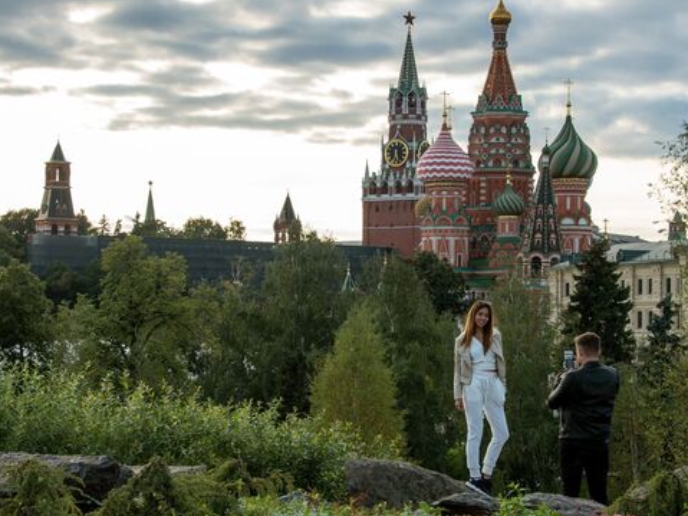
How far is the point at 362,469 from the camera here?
579 inches

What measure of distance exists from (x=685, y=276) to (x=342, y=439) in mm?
17678

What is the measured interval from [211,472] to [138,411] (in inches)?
306

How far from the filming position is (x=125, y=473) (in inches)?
540

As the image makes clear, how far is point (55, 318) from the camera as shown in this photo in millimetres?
67579

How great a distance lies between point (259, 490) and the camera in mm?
13056

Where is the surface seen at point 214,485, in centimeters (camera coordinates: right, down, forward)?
(-91, 160, 1107)

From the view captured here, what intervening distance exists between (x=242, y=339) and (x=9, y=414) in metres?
30.4

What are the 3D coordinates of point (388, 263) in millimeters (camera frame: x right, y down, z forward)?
(1567, 202, 55435)

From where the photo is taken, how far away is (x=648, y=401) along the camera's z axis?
146ft

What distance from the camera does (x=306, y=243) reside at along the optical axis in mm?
52752

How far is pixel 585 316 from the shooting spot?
5839 centimetres

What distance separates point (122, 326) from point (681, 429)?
21358 mm

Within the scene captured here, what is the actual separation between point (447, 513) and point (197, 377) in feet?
125

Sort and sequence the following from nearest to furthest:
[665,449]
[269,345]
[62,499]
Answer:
[62,499] < [665,449] < [269,345]

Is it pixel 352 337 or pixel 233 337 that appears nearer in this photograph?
pixel 352 337

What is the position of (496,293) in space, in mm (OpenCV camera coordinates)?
(5816, 1372, 60148)

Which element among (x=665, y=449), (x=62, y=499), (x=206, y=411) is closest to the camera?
(x=62, y=499)

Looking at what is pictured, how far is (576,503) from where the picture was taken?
1304 centimetres

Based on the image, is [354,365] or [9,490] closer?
[9,490]

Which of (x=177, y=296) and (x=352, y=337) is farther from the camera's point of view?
(x=177, y=296)

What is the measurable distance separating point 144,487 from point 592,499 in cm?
517

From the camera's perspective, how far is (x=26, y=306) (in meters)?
56.9
